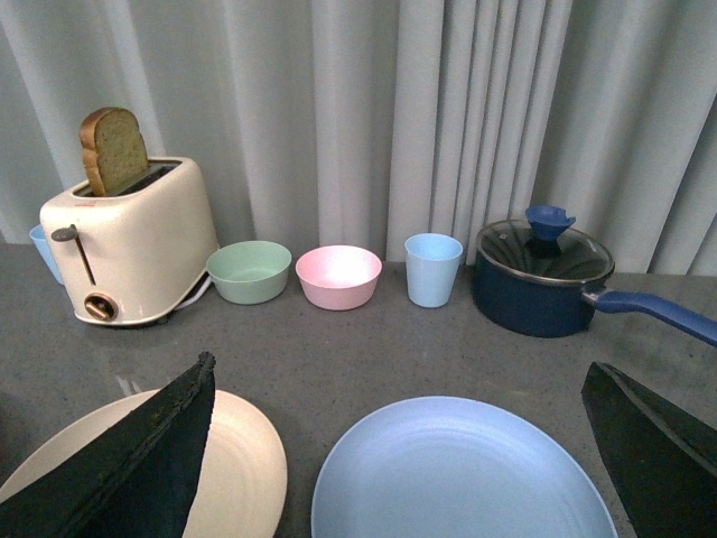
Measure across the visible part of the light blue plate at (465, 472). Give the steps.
Real size ~ 21.1 cm
Opposite edges: (322, 467), (580, 467)
Size in the image = 580 - 322 = 258 px
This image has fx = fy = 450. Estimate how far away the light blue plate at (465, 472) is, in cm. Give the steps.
Distance from the camera = focal length * real size / size in the image = 450 * 21.1 / 258 = 36.8 cm
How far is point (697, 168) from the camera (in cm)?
60.2
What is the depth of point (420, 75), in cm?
54.7
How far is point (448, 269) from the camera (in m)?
0.563
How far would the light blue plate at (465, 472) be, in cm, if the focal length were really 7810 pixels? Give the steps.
Distance from the camera = focal length * real size / size in the image = 7810 * 21.1 / 258 = 638.7 cm
